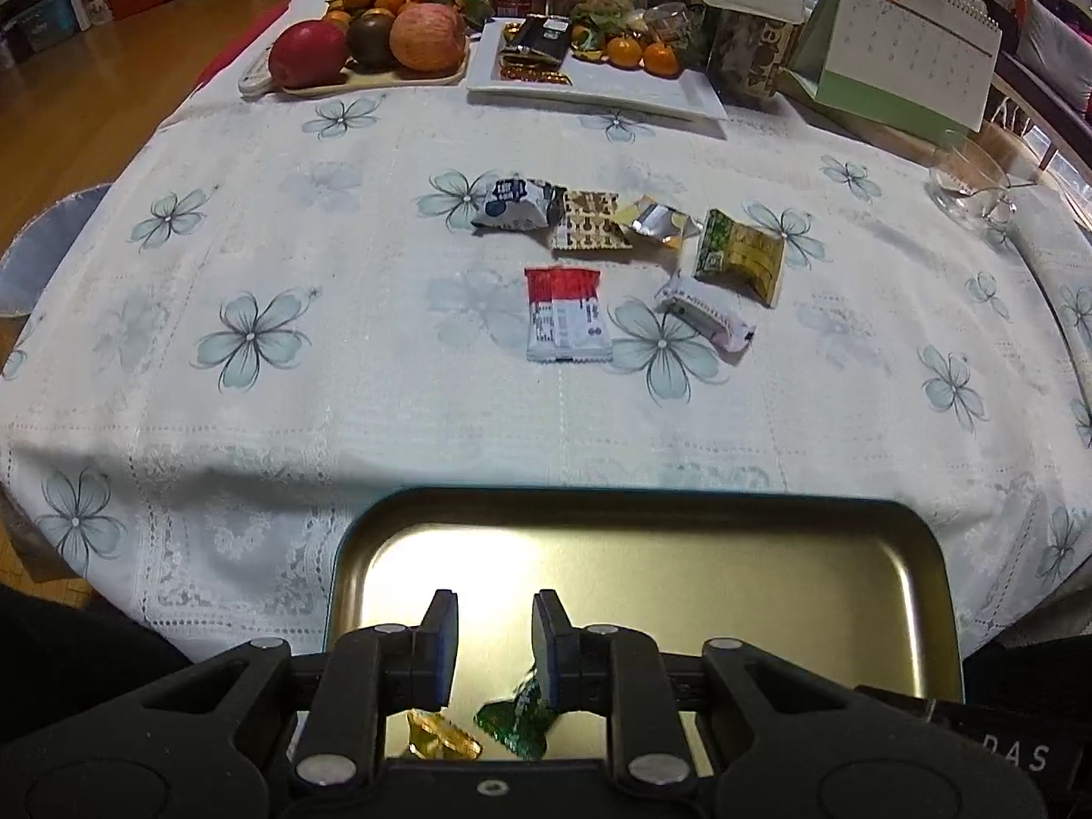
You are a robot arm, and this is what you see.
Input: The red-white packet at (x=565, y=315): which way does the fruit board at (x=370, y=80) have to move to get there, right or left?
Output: right
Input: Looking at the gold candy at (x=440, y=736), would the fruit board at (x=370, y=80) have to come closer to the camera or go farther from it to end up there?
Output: closer
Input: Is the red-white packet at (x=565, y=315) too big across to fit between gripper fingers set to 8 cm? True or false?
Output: false
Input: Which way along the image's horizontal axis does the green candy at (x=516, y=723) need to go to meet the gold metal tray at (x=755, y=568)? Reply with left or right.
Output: right
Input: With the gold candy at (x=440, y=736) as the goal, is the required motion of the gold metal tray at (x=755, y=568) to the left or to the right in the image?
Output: left
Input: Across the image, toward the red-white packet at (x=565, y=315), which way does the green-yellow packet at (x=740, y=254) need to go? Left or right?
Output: left
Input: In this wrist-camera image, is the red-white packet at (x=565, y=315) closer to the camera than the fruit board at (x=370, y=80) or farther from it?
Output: closer
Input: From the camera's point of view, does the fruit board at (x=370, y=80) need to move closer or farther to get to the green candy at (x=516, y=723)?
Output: closer
